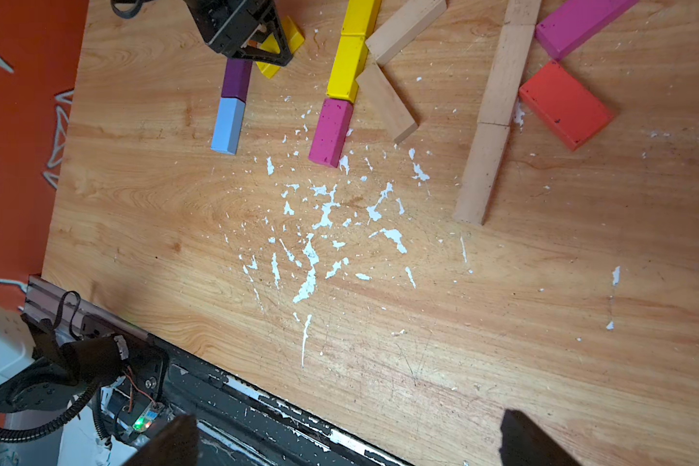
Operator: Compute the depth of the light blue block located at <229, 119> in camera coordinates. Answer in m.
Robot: 0.393 m
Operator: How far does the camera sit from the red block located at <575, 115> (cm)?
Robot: 23.9 cm
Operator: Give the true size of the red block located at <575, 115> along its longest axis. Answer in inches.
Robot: 2.4 in
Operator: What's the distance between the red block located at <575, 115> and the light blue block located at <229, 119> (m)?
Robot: 0.352 m
